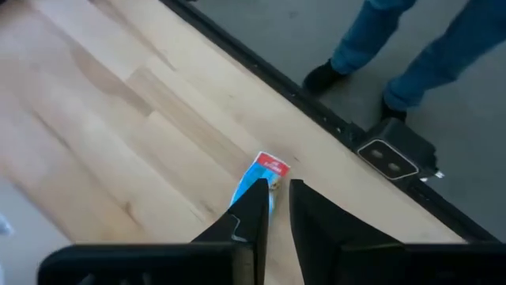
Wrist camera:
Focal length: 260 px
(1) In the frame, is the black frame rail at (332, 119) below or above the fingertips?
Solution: Above.
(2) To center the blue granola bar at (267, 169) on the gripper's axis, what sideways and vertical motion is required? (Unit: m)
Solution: Right by 0.001m, down by 0.045m.
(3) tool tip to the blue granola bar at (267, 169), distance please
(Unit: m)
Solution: 0.122m.
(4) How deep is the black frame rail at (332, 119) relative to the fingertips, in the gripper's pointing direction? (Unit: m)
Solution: 0.160m.
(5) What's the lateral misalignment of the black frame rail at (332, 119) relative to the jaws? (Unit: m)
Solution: Right by 0.069m.
